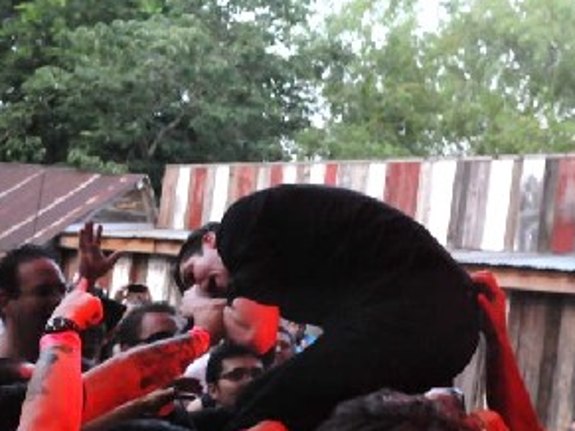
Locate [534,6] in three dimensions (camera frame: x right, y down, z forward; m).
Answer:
(6.56, -5.54, 38.28)

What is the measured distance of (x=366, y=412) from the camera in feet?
6.86

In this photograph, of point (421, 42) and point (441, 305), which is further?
point (421, 42)

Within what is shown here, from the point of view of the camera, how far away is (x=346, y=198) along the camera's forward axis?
10.3 ft

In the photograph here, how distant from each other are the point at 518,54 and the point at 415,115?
4509 millimetres

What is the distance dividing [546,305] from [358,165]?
15.1ft

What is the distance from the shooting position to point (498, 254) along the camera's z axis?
1185 centimetres

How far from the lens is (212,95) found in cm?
2522

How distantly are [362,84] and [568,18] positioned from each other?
19.4 feet

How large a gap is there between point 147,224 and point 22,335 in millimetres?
15901

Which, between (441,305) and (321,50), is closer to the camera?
(441,305)

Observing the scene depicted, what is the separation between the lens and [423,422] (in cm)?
206

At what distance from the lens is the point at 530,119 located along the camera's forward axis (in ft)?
114

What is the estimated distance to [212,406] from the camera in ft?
15.5

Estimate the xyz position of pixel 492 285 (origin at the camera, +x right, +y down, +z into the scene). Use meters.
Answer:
(0.49, 0.17, 3.47)

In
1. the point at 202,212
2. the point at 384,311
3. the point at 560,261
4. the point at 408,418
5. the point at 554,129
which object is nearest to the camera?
the point at 408,418

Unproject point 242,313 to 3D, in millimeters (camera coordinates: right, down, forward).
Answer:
(-136, 291, 4261)

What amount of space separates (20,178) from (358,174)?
31.9ft

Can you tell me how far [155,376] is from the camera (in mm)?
3450

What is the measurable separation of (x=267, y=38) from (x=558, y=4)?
47.3 feet

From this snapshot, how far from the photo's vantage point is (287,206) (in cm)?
315

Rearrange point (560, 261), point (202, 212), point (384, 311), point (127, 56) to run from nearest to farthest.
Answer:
1. point (384, 311)
2. point (560, 261)
3. point (202, 212)
4. point (127, 56)

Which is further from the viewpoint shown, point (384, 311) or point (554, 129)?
point (554, 129)
